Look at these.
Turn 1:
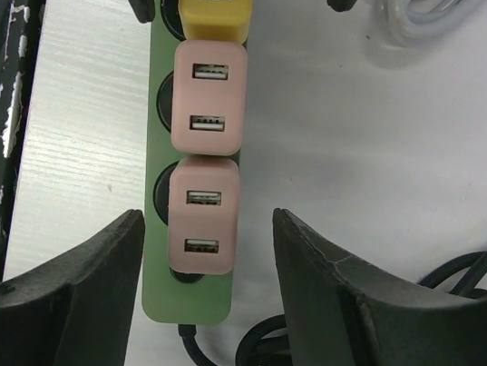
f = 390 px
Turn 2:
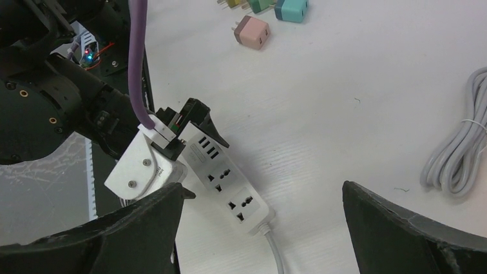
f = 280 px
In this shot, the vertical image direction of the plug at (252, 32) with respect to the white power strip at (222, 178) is up.
